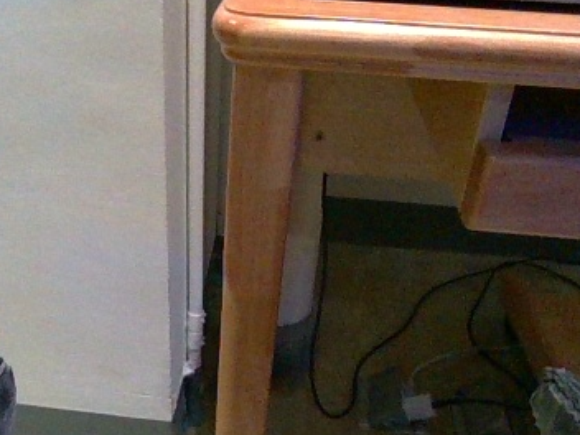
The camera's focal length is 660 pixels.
What is the projected distance from the fingertips to the desk leg along the approach direction? A rough figure will do. Tell me briefly.
=> Around 27cm to go.
does the gripper's pointing line pass within 3cm of the desk leg
Reply YES or NO.
=> NO.
